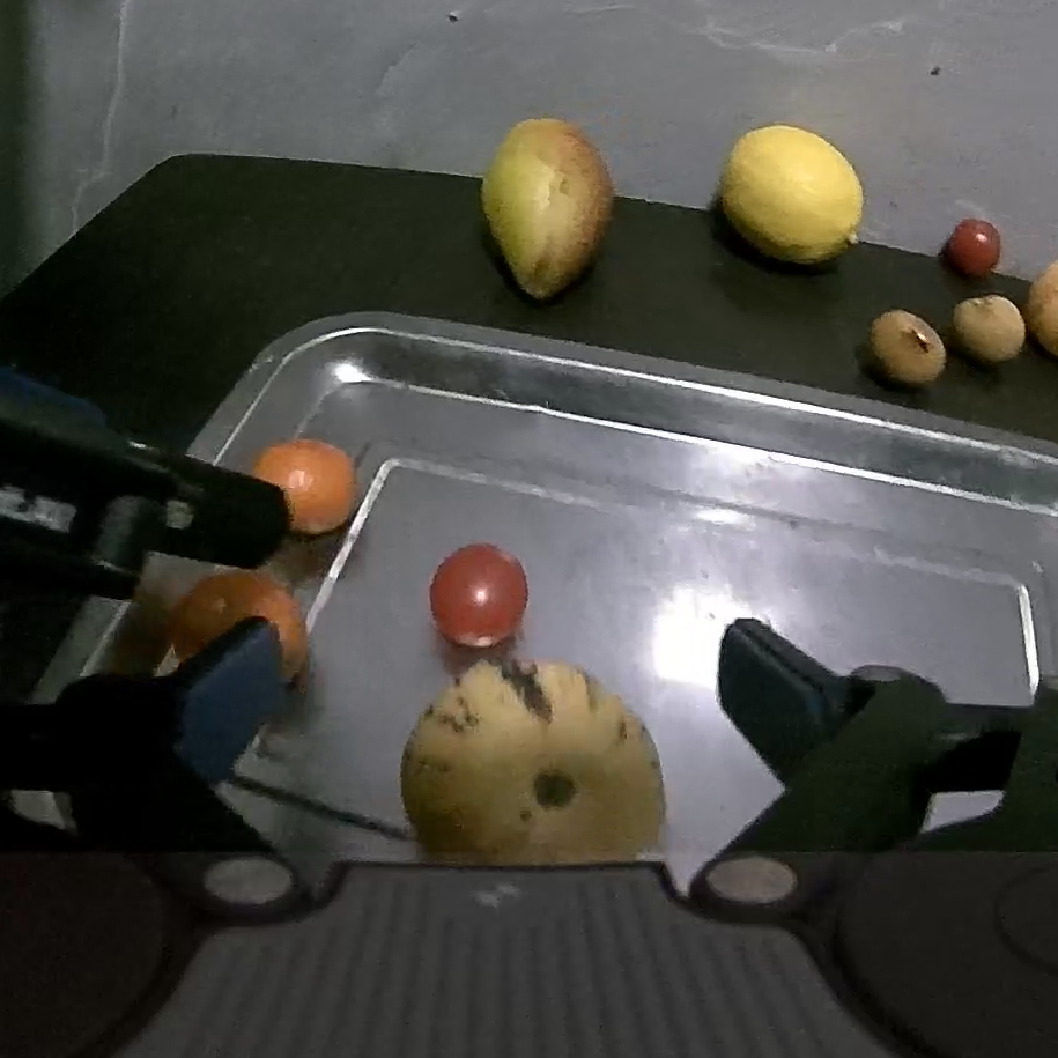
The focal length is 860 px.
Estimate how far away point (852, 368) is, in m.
0.30
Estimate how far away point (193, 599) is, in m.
0.19
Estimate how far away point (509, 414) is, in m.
0.28
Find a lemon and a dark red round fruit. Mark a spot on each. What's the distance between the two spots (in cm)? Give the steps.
Lemon: pixel (791, 193), depth ≈ 31.1 cm
Dark red round fruit: pixel (476, 594), depth ≈ 20.0 cm
Difference in the image plane ≈ 17.3 cm
Depth difference = 31.1 − 20.0 = 11.1 cm
Distance = √(difference in the image plane² + depth difference²) = √(17.3² + 11.1²) = 20.6 cm
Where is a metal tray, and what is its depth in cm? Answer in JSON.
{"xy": [663, 501], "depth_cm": 24.9}
